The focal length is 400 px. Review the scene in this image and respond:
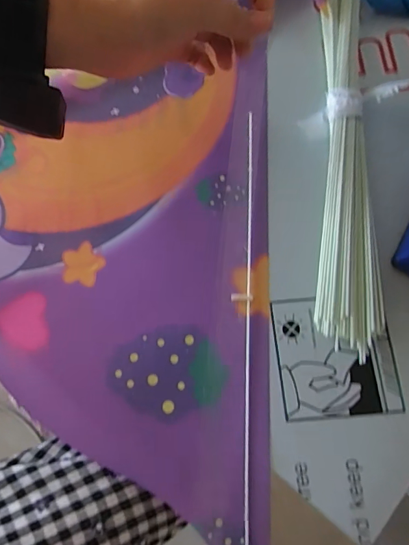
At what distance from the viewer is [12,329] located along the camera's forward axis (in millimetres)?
325

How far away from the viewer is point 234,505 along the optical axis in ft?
0.959

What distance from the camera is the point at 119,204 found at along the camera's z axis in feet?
1.161

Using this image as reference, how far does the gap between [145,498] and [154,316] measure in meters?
0.141

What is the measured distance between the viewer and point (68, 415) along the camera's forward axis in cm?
30.9

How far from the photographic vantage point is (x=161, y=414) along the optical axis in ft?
1.012

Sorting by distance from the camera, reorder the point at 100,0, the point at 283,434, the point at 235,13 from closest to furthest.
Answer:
the point at 100,0
the point at 235,13
the point at 283,434

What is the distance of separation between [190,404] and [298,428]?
3.29 inches

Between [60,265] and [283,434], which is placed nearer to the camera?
[283,434]

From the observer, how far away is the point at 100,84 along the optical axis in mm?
382

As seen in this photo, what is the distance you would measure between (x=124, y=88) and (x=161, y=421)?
30.4 centimetres

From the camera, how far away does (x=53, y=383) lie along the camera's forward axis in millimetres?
315

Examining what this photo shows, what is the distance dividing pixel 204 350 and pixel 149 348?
0.143 feet

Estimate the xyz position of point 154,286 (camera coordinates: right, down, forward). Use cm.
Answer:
(-4.2, 1.2, 33.4)

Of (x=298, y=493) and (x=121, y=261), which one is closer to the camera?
(x=298, y=493)

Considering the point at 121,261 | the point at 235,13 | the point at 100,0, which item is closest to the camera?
the point at 100,0

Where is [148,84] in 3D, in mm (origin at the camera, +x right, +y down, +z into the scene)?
(-54, -183, 387)

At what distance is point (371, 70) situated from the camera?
1.306ft

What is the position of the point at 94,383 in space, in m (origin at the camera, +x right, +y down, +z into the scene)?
(-0.087, 0.087, 0.314)

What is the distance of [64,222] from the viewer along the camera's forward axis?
350mm

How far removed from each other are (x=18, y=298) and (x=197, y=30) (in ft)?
0.810

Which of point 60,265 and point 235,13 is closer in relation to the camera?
point 235,13

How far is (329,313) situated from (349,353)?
0.116 ft
